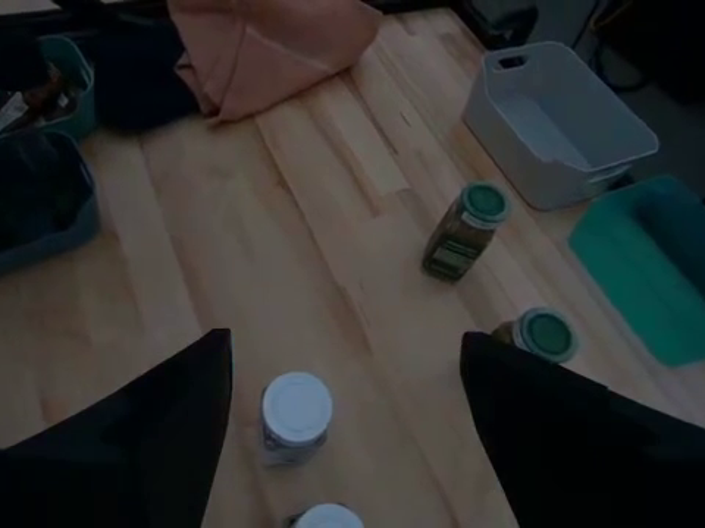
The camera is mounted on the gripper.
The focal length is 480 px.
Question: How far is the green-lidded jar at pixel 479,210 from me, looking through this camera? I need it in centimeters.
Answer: 41 centimeters

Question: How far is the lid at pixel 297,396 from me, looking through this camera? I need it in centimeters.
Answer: 31 centimeters

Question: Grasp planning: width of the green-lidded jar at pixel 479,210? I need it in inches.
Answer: 2 inches

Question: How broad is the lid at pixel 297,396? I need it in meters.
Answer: 0.04 meters

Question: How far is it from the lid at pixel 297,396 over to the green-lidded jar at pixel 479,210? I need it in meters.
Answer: 0.23 meters

